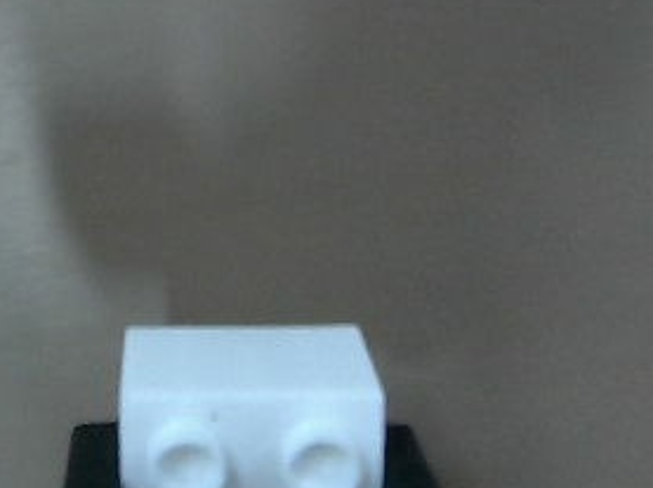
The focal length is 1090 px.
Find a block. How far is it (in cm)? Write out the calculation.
Pixel: (248, 423)
Edge pixels: (123, 475), (380, 475)
Size in the image = 380 - 123 = 257 px
True size ≈ 3.3 cm
Depth = focal length * true size / size in the image = 1090 * 3.3 / 257 = 14.0 cm
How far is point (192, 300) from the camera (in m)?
0.202
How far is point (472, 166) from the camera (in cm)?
19.4
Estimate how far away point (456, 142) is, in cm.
19.4
